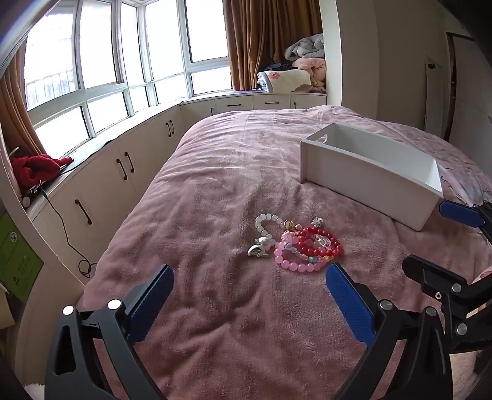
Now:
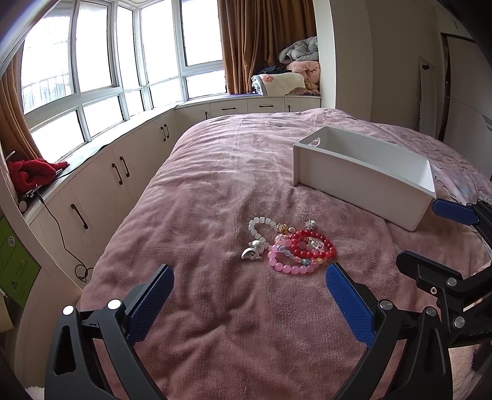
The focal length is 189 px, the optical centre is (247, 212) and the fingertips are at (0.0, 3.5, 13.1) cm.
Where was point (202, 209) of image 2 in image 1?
[208, 205]
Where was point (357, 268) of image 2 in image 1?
[364, 267]
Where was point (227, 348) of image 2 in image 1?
[232, 347]
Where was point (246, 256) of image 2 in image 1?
[252, 253]
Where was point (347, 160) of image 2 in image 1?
[354, 157]
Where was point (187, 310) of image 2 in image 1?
[191, 307]
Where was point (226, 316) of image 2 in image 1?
[231, 314]
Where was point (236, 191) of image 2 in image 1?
[242, 187]
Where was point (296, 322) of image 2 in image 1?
[302, 321]
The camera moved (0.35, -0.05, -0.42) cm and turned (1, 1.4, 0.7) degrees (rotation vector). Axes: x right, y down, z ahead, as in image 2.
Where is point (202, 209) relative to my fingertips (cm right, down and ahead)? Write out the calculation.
Match in image 1: (208, 205)
Lens distortion: small
Without the rotation = (208, 205) rotated by (-1, -1.4, -0.7) degrees = (203, 209)
Parallax in x = 203 - 202 = 1 px, too small to triangulate
Depth by eye ~ 35.3 cm
Right of the camera ~ -8.6 cm
Down from the camera ~ -0.6 cm
From the fingertips = (right, down, depth) - fingertips = (-8.6, -0.6, 35.3) - (0.0, 3.5, 13.1) = (-8.6, -4.1, 22.2) cm
Between the fingers? no
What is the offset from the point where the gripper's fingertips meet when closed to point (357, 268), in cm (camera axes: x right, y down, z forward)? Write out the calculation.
Match in image 1: (364, 267)
Lens distortion: too large to triangulate
Depth by eye ~ 23.4 cm
Right of the camera ~ 16.0 cm
Down from the camera ~ 8.2 cm
From the fingertips = (right, down, depth) - fingertips = (16.0, 8.2, 23.4) - (0.0, 3.5, 13.1) = (16.0, 4.7, 10.3) cm
Between the fingers? no
